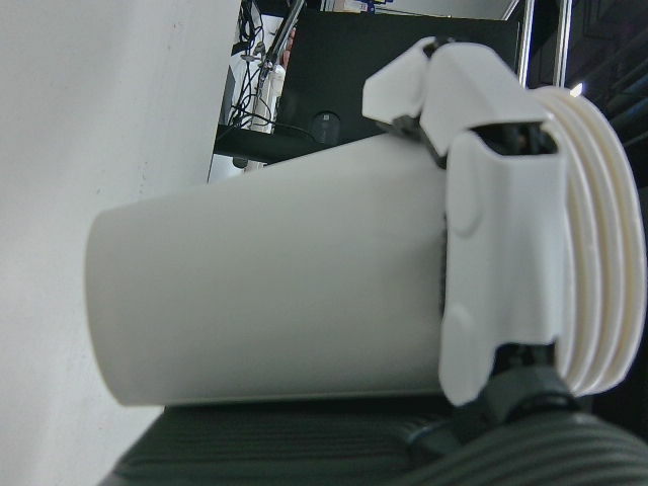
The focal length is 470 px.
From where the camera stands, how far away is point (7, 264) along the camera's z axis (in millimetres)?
206

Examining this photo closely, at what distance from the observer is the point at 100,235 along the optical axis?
0.120m

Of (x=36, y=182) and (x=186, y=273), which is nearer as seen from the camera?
(x=186, y=273)

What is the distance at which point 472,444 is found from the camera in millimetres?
66

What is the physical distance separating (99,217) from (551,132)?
0.358 ft

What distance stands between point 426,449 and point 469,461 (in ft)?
0.039

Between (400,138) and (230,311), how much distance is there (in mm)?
56

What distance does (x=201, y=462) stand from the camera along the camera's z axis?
0.079 meters

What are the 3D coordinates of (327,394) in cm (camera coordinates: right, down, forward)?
(0.1, 3.4, 10.7)

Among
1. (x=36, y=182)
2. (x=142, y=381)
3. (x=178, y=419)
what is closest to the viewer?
(x=178, y=419)

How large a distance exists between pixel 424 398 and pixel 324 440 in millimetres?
30

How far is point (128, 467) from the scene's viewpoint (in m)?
0.080

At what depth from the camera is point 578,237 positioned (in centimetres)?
8.3

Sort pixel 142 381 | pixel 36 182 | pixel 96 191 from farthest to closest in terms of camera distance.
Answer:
pixel 96 191 > pixel 36 182 > pixel 142 381

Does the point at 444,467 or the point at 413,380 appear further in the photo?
the point at 413,380

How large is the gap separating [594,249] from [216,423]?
0.254ft

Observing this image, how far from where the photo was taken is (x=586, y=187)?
8.4 cm

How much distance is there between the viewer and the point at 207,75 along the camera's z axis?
0.443 meters

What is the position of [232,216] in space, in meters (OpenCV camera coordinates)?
(-0.022, -0.007, 0.113)

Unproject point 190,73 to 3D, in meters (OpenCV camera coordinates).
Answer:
(-0.115, -0.149, 0.403)

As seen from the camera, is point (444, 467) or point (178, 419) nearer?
point (444, 467)

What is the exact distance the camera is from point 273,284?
0.105 m

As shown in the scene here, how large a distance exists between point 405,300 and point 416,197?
0.072ft
